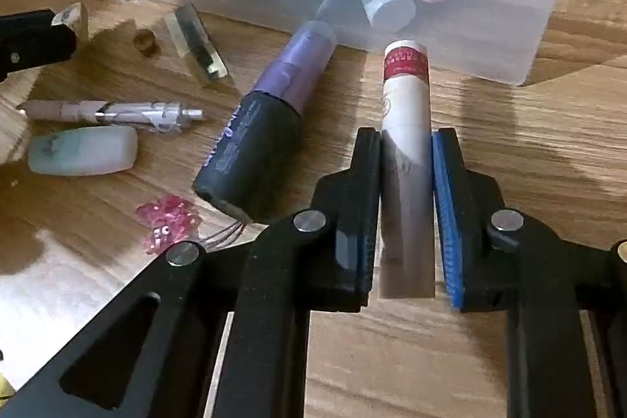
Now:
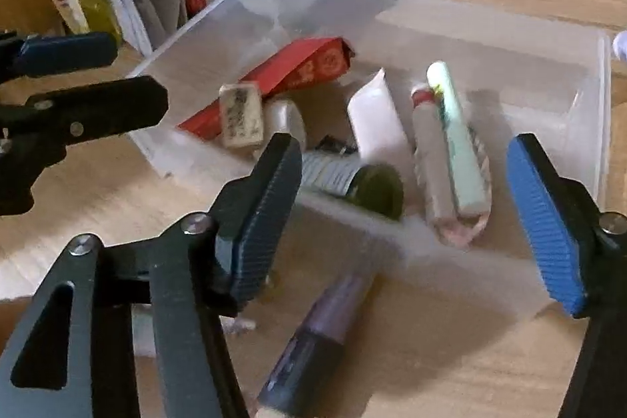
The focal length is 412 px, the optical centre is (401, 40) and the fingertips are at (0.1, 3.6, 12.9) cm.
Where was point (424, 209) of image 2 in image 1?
out of view
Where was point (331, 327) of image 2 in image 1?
[280, 87]
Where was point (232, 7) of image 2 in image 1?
out of view
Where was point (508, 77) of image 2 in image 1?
out of view
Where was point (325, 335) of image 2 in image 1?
[271, 94]
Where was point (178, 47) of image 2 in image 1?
out of view
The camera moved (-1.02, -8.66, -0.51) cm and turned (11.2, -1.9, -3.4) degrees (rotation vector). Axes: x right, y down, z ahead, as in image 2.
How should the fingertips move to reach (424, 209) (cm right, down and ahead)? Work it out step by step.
In image 1: out of view, so can't triangulate
Depth ≈ 20.7 cm
Right of the camera ≈ 1.3 cm
Down from the camera ≈ 9.0 cm
From the fingertips = (right, down, depth) − fingertips = (1.3, 9.0, 20.7) − (0.1, 3.6, 12.9) = (1.2, 5.4, 7.8) cm
Between the fingers? no
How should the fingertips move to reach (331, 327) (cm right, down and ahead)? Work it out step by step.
In image 1: (280, 87)
Lens distortion: too large to triangulate
Depth ≈ 15.2 cm
Right of the camera ≈ -3.2 cm
Down from the camera ≈ 13.0 cm
From the fingertips = (right, down, depth) − fingertips = (-3.2, 13.0, 15.2) − (0.1, 3.6, 12.9) = (-3.3, 9.4, 2.3) cm
Between the fingers? no
